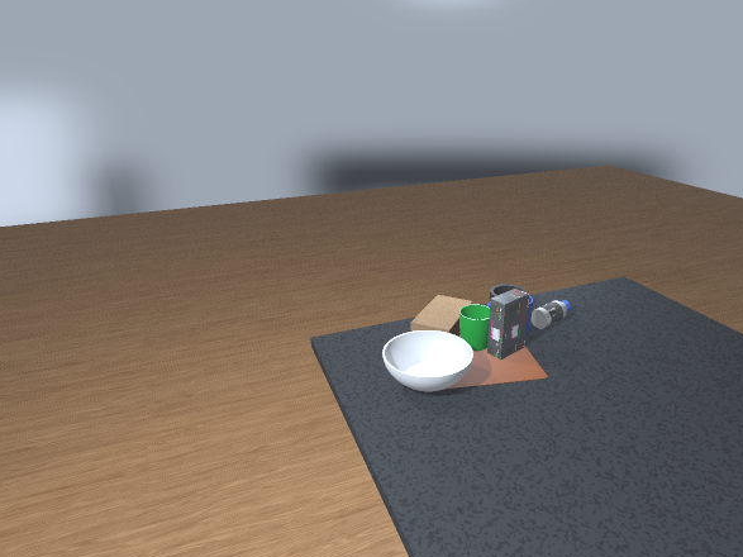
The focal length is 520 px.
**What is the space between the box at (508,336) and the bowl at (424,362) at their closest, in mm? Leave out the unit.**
81

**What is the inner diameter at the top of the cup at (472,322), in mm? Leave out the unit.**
72

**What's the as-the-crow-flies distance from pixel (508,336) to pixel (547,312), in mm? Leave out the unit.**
176

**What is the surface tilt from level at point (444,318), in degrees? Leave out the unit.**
0

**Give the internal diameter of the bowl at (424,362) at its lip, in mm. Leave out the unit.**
171

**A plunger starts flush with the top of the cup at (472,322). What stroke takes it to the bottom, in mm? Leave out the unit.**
78

